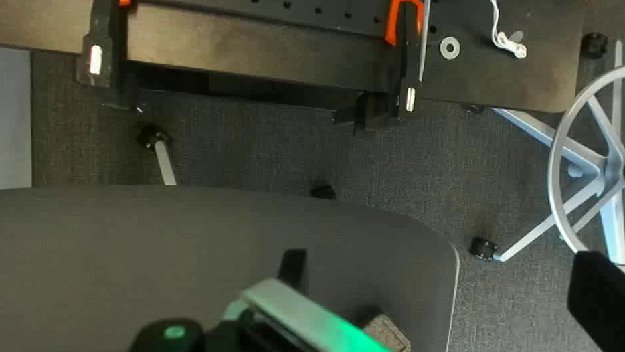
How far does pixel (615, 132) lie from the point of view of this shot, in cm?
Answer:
112.3
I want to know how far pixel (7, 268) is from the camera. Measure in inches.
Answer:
16.1
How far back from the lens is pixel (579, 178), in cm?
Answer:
127.6
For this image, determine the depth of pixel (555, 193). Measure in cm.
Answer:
105.2
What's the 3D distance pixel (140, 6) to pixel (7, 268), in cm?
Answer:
23.4
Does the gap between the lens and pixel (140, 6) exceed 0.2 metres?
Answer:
yes
